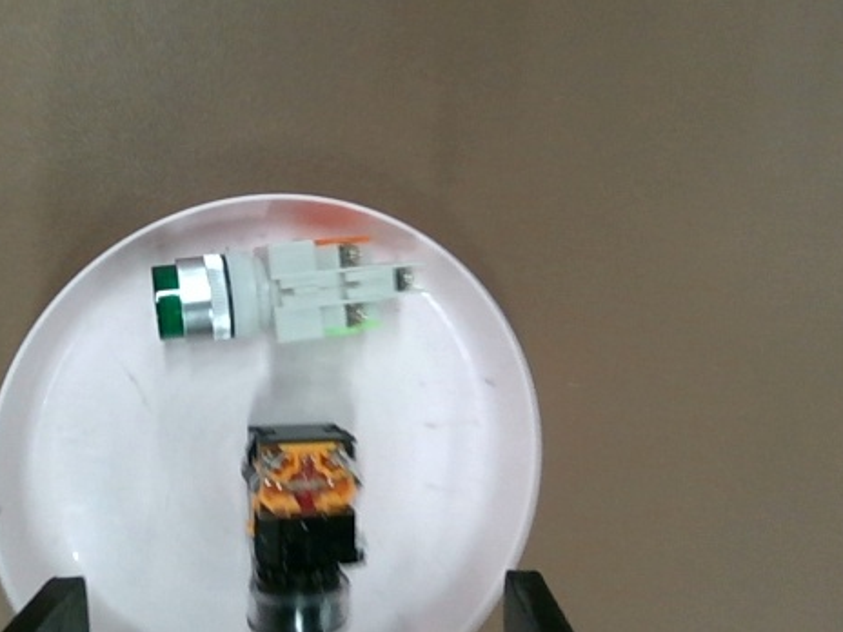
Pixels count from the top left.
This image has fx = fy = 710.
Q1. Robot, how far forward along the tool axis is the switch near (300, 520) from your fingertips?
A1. 5.9 centimetres

